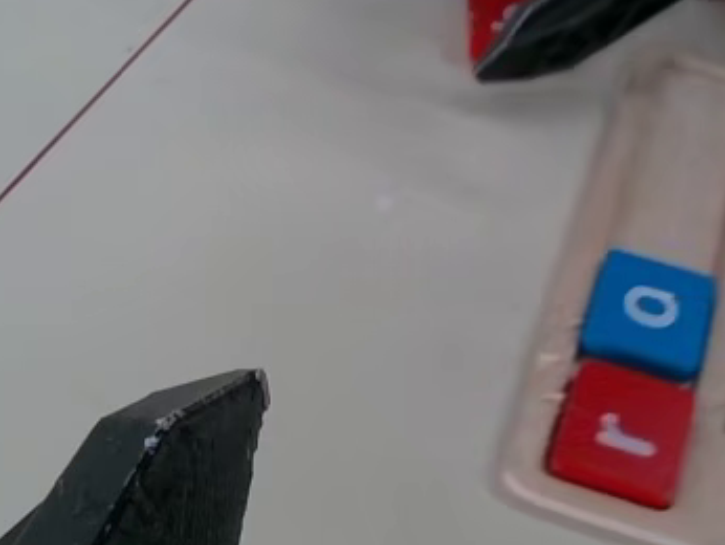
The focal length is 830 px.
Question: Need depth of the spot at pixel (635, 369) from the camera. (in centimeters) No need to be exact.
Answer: Roughly 19 cm from the viewpoint.

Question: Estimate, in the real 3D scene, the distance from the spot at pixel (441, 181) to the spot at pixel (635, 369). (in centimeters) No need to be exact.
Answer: About 8 cm apart.

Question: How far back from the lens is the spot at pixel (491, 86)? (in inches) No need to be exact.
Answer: About 10 in.

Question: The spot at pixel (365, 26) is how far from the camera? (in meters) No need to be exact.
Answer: Around 0.28 m.

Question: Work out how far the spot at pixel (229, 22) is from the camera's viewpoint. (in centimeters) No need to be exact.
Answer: About 28 cm.

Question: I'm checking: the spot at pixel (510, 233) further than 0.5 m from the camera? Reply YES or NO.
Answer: NO

